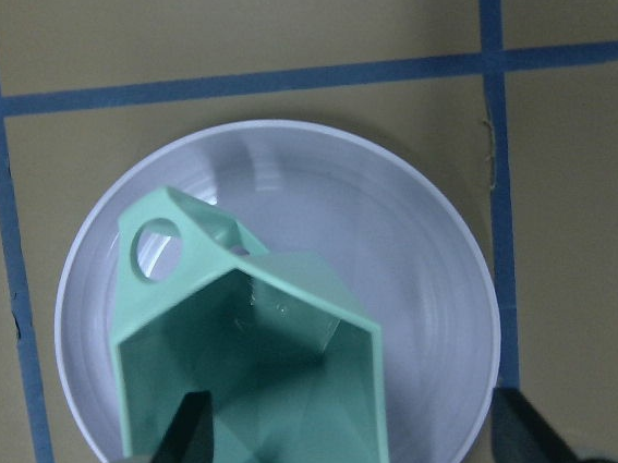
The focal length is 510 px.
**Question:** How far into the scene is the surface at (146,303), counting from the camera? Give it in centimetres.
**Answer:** roughly 14cm

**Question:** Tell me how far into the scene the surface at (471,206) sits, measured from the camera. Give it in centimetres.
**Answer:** roughly 24cm

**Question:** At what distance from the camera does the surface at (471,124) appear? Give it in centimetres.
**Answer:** roughly 23cm

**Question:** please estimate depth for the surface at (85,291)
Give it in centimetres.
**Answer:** roughly 23cm

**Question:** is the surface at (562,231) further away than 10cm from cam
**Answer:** yes

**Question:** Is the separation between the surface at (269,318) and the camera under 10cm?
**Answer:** no

